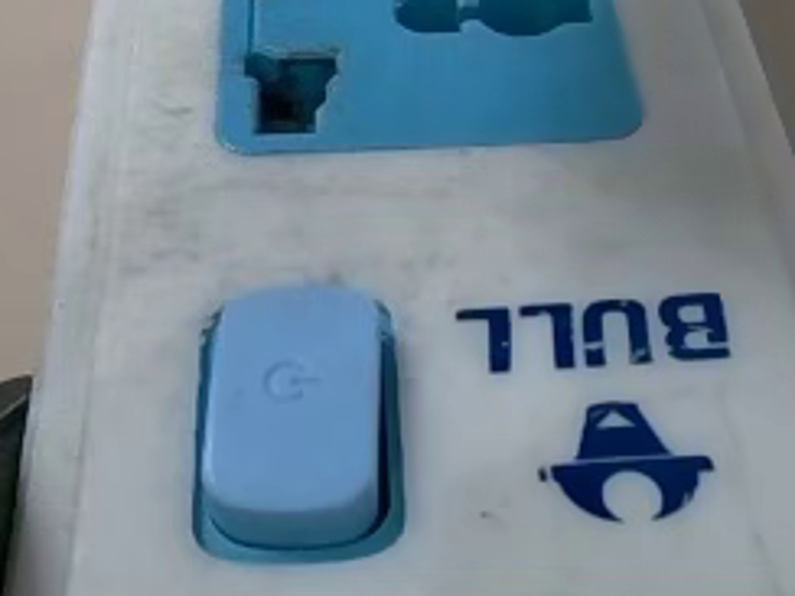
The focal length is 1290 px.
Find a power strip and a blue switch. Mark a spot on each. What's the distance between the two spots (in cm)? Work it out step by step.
Power strip: pixel (474, 525), depth: about 7.5 cm
Blue switch: pixel (294, 395), depth: about 7.8 cm
Difference across the image: about 1.3 cm
Depth difference = 7.8 - 7.5 = 0.3 cm
Straight-line distance = sqrt(difference across the image^2 + depth difference^2) = sqrt(1.3^2 + 0.3^2) = 1.3 cm
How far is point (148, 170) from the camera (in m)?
0.095
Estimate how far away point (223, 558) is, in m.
0.074
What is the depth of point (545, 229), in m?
0.089
